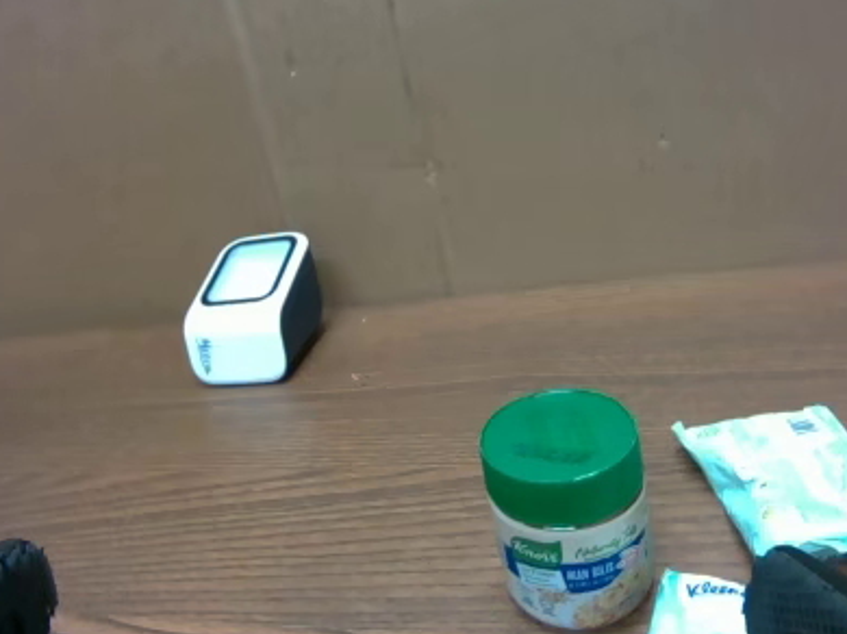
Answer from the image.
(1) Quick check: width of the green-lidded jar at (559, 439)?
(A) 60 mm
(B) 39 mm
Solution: (A) 60 mm
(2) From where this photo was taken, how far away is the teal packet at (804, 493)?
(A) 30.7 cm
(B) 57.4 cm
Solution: (A) 30.7 cm
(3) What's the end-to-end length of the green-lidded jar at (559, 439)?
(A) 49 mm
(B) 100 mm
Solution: (B) 100 mm
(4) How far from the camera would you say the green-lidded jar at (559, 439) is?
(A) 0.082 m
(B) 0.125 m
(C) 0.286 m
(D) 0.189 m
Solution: (C) 0.286 m
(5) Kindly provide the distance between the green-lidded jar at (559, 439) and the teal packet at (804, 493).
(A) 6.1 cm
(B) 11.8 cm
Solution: (B) 11.8 cm
